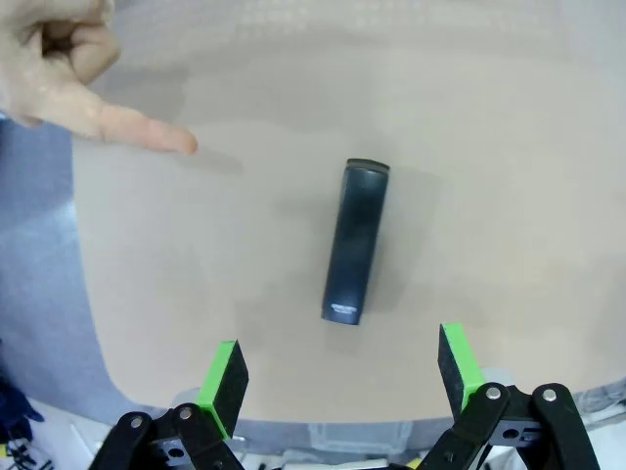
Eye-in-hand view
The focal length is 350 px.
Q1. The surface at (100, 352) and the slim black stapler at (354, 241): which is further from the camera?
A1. The surface at (100, 352) sits farther back.

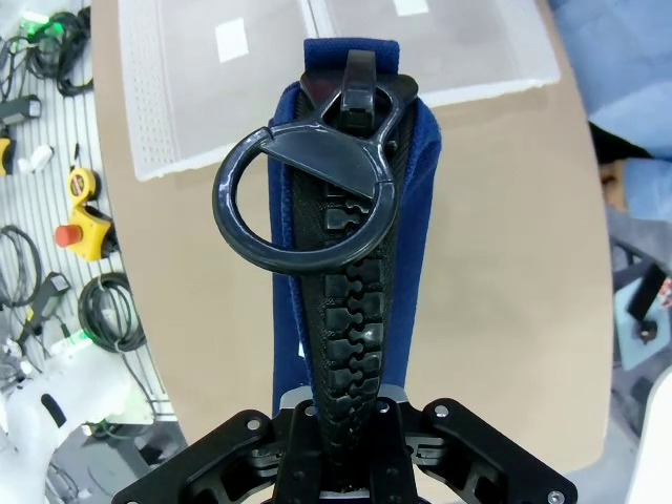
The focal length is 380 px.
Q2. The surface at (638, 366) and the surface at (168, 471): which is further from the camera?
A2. The surface at (638, 366) sits farther back.

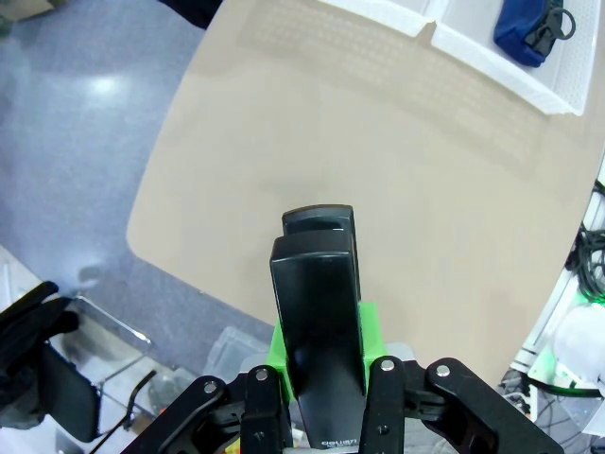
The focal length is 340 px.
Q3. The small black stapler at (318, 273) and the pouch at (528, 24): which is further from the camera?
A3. The pouch sits farther back.

